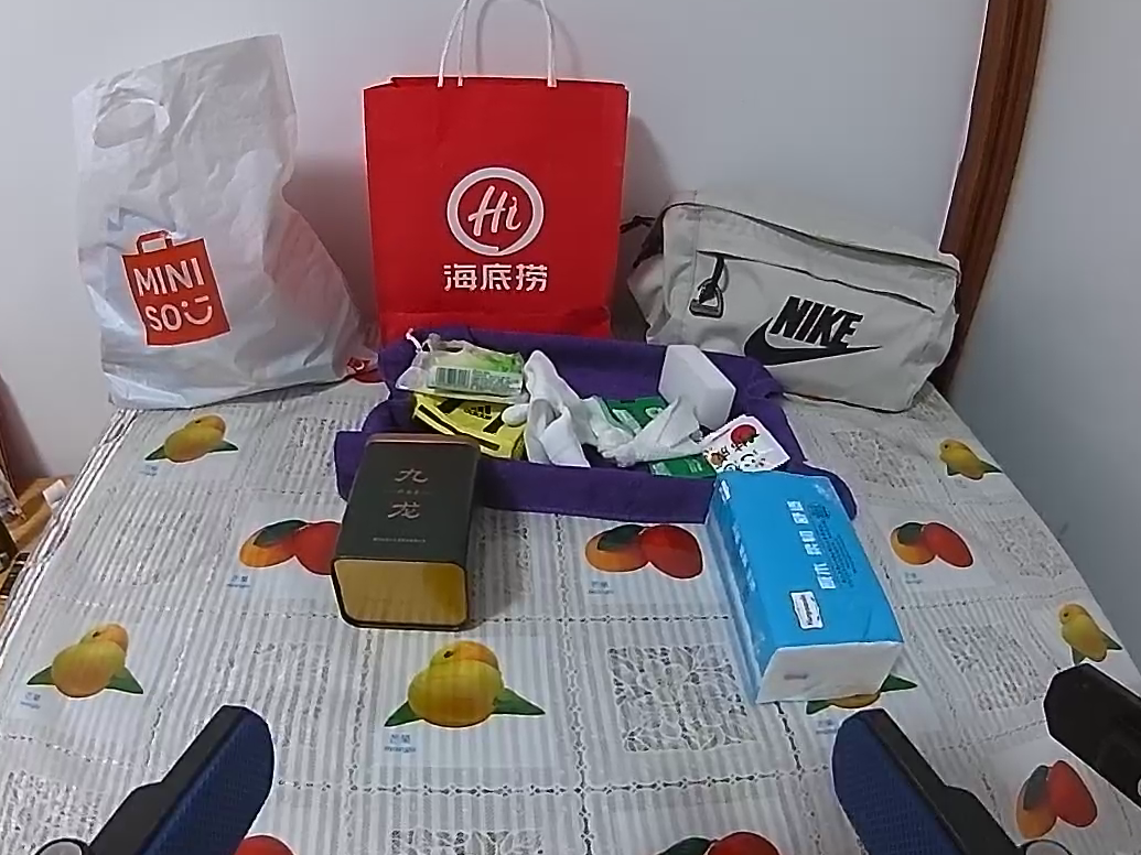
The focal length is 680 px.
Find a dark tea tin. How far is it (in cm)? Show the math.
Position in the image: (411, 539)
Edges: (341, 527), (469, 535)
Apparent span = √((469 − 341)² + (535 − 527)²) = 128 px
Actual span ≈ 7.7 cm
Distance = focal length × actual span ÷ apparent span = 680 × 7.7 ÷ 128 = 40.9 cm
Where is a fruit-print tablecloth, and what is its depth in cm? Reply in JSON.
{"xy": [499, 748], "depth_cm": 35.3}
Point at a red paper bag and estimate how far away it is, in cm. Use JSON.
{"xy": [499, 197], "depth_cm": 54.6}
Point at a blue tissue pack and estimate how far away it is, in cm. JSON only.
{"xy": [808, 594], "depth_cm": 37.5}
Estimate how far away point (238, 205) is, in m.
0.447
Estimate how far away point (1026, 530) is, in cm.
52.8
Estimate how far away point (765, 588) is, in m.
0.381
